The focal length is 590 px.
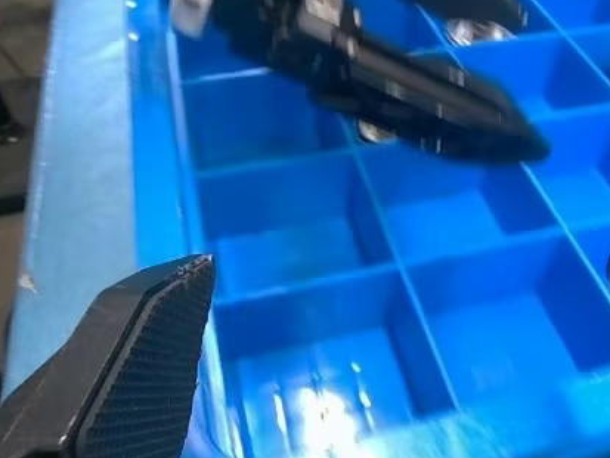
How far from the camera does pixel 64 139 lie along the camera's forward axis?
0.908 feet

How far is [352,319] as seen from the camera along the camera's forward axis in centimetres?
19.4

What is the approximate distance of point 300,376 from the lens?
0.196 metres

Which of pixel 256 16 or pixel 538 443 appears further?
pixel 256 16

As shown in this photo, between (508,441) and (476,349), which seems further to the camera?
(476,349)

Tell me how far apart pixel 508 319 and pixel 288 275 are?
0.082 metres

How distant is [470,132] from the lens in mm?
182

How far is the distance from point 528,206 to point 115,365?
168 mm

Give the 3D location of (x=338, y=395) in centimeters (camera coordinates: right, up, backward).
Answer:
(1.1, -5.5, -19.2)

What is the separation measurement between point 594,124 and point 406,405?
13.3 cm

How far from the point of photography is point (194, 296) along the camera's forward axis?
0.095 meters

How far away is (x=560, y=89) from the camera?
25.2cm

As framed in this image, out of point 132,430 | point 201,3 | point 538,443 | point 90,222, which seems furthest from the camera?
point 90,222

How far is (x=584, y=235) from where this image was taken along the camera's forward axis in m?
0.189

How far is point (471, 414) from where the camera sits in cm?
12.0

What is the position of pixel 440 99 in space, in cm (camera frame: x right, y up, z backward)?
(4.1, 3.9, -17.1)

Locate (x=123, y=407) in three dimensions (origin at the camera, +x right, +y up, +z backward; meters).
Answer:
(-0.021, -0.021, -0.070)

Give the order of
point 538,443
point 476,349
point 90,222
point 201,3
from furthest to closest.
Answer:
1. point 90,222
2. point 476,349
3. point 201,3
4. point 538,443

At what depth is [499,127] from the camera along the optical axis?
181 millimetres

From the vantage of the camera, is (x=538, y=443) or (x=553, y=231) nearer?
(x=538, y=443)

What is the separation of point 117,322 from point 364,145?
0.144 m

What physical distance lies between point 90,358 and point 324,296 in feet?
0.375

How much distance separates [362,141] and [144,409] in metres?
0.156
